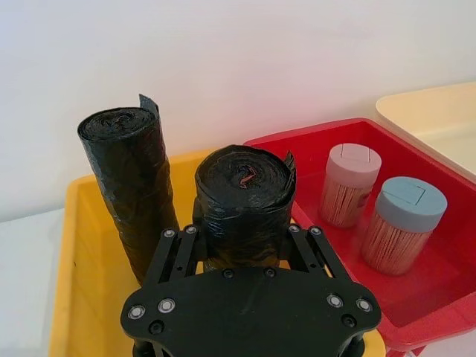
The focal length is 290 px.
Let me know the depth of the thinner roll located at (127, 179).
19.6 centimeters
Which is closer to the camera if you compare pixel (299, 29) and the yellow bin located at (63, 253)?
the yellow bin located at (63, 253)
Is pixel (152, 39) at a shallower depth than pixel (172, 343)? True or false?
false
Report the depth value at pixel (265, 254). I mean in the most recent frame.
15.3 centimeters
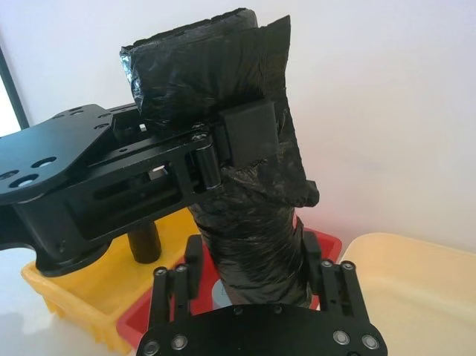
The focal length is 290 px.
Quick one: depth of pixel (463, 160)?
34.4 centimeters
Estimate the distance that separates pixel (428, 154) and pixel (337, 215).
16.6 centimeters
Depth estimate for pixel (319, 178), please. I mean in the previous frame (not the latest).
42.9 centimeters
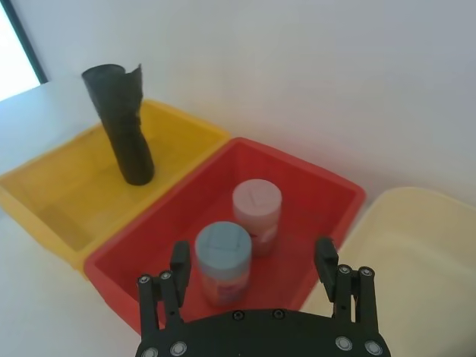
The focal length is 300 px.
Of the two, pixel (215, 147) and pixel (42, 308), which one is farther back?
pixel (215, 147)
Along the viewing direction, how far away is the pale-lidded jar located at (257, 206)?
30.4 centimeters
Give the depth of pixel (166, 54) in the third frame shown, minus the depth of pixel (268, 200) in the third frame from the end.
36.1 centimeters
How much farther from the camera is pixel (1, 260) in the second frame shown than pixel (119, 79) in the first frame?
16.9 centimeters
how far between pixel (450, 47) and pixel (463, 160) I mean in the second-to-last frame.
13.1 centimeters
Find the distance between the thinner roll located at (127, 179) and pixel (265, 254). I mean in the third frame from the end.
10.6 centimeters
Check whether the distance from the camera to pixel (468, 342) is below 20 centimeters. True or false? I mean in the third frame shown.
false
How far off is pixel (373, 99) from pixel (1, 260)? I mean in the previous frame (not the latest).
64.0 centimeters
